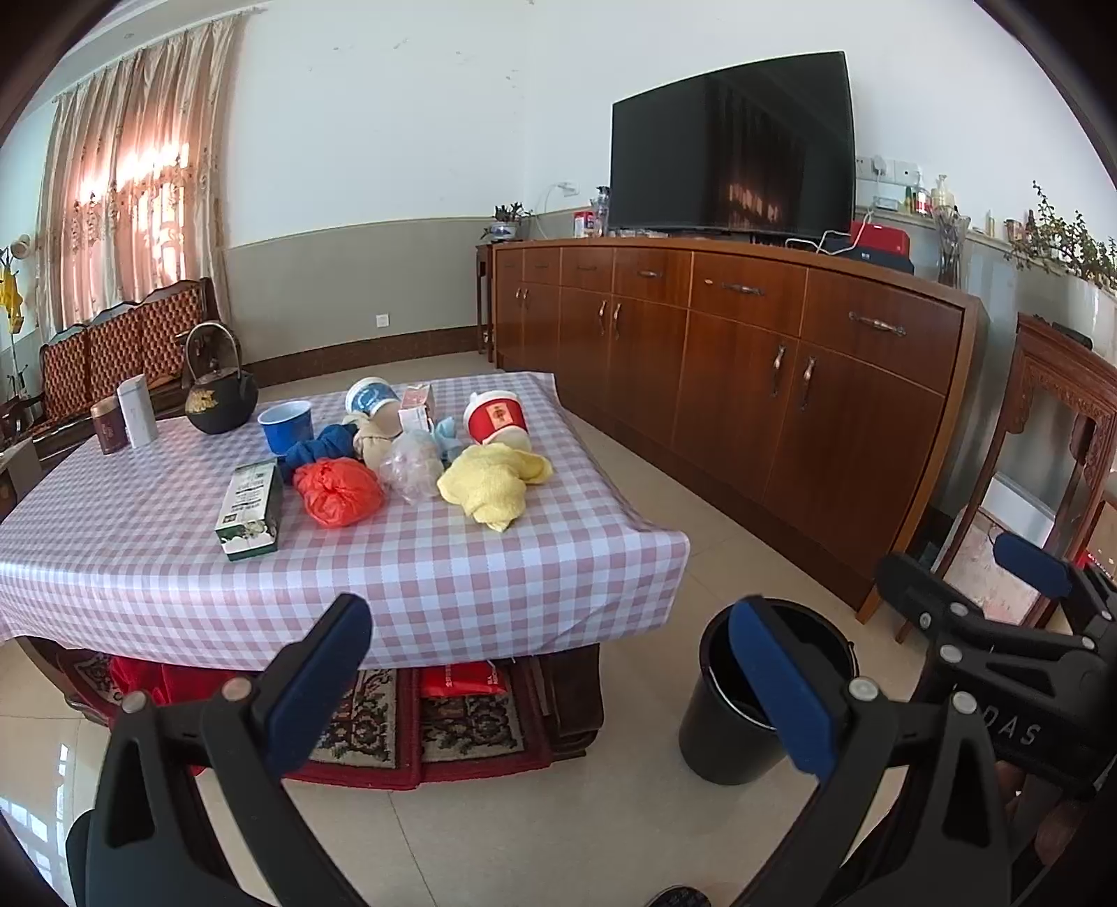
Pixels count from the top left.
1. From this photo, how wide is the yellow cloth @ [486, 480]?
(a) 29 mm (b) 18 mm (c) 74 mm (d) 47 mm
c
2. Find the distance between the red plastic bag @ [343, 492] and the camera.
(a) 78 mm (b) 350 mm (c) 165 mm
b
